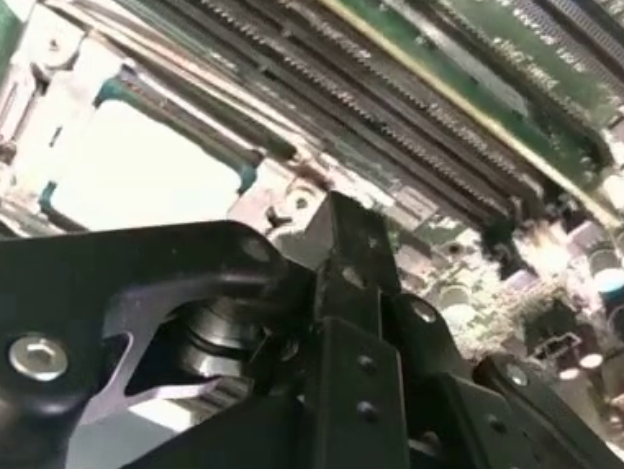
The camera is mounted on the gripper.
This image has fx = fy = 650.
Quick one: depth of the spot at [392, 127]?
6.2 in
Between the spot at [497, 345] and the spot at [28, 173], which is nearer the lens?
The spot at [28, 173]
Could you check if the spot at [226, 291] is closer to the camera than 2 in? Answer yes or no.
No
